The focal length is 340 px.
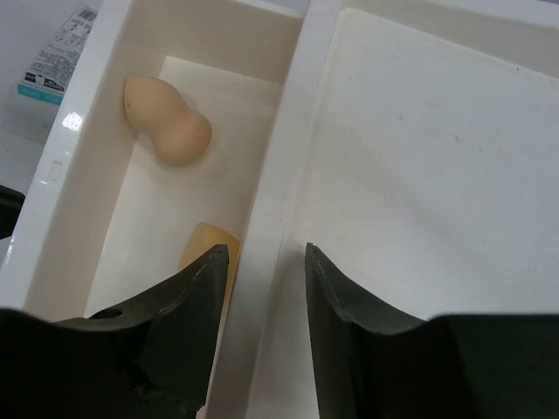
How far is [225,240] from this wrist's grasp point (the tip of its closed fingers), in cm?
5.3

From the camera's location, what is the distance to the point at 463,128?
18.0 centimetres

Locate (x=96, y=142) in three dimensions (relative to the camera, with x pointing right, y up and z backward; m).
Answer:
(-0.095, 0.037, -0.176)

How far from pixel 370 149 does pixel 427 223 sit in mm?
45

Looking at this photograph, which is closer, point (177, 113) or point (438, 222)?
point (438, 222)

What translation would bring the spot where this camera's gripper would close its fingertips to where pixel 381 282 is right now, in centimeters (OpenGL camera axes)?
(5.3, -1.4, -0.7)

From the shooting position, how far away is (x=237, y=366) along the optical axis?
130mm

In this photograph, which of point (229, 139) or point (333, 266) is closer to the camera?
point (333, 266)

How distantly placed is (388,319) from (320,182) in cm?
9.6

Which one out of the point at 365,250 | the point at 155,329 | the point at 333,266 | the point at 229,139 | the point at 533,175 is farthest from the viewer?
the point at 229,139

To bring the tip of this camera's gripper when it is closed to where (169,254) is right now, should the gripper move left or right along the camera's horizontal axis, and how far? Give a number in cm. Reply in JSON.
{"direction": "left", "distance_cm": 6.5}

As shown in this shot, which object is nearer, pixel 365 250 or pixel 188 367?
pixel 188 367

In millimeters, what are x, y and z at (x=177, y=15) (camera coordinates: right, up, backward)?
(-61, 119, -202)

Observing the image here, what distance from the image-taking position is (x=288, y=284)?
0.15 metres

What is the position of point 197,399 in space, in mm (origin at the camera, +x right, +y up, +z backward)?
(-23, -51, -94)

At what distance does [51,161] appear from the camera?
0.15m

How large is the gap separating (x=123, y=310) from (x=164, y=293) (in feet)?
0.04

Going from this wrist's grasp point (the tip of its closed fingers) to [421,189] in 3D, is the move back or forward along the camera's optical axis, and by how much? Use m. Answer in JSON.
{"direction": "forward", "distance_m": 0.019}

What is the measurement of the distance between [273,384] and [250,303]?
1.40 inches

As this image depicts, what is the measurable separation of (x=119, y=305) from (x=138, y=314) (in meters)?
0.01

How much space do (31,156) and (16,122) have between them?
4.0 cm

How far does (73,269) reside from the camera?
0.593ft

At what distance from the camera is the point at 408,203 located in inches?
6.53

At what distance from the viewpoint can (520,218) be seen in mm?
176

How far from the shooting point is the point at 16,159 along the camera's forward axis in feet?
1.18

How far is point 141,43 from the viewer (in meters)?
0.20

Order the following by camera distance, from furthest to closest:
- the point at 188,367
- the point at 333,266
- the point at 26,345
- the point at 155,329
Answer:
the point at 333,266, the point at 188,367, the point at 155,329, the point at 26,345
